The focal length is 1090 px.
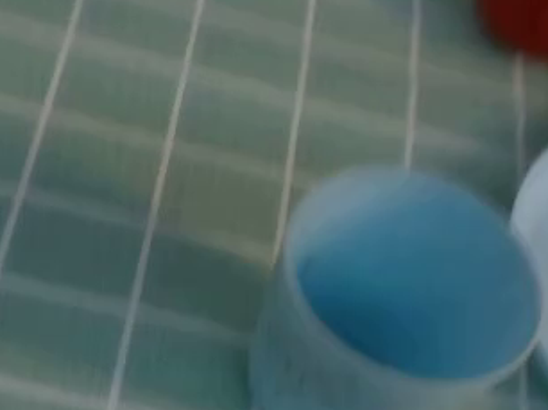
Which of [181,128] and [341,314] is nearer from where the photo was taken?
[341,314]

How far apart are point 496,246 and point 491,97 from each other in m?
0.183

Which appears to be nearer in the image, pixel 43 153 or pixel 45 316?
pixel 45 316

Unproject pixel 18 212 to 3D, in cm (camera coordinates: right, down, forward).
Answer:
(-9.6, 0.3, 40.9)

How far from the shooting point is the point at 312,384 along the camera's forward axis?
0.327 m

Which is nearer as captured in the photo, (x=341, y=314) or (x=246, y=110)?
(x=341, y=314)

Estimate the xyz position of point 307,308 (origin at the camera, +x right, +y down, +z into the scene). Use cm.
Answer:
(0.9, 2.9, 30.7)

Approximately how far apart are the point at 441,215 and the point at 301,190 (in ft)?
0.355

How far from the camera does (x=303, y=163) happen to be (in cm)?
46.1

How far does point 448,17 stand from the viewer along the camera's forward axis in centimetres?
54.3

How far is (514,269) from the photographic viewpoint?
0.339 m

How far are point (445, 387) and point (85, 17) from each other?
0.851ft

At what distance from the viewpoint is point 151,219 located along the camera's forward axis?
422 mm

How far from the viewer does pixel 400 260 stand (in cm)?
36.6

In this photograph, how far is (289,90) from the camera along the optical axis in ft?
1.596

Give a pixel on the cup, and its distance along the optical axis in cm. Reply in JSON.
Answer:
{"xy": [398, 307], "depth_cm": 37.7}

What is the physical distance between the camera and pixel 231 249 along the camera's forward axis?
0.422 meters

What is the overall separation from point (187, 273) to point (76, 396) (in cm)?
6.9
